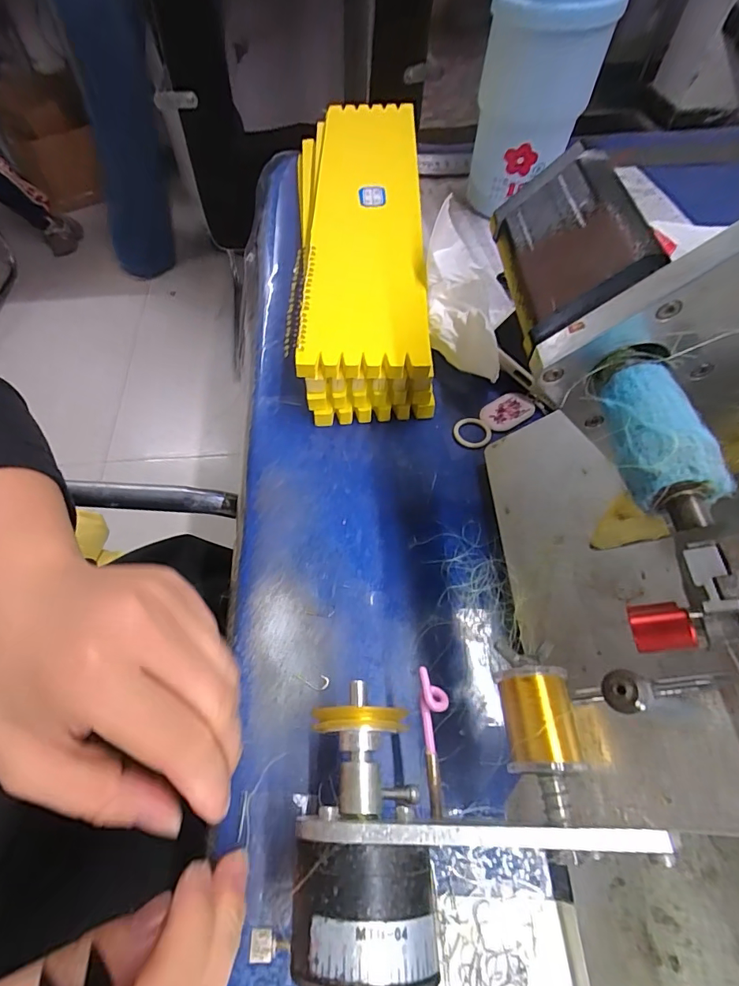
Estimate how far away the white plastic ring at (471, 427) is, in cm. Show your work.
Edges: (452, 433), (491, 433)
Actual size ≈ 2.6 cm
Size in pixels = 491 − 452 = 39 px
Focal length ≈ 460 px
Distance = focal length × actual size ÷ size in pixels = 460 × 2.6 ÷ 39 = 30.7 cm
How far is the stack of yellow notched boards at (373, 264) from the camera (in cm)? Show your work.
Edges: (347, 105), (367, 422)
Actual size ≈ 25.9 cm
Size in pixels = √((367 − 347)² + (422 − 105)²) = 318 px
Distance = focal length × actual size ÷ size in pixels = 460 × 25.9 ÷ 318 = 37.5 cm
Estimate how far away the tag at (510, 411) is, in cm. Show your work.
Edges: (483, 425), (529, 399)
Actual size ≈ 3.6 cm
Size in pixels = √((529 − 483)² + (425 − 399)²) = 53 px
Distance = focal length × actual size ÷ size in pixels = 460 × 3.6 ÷ 53 = 31.2 cm
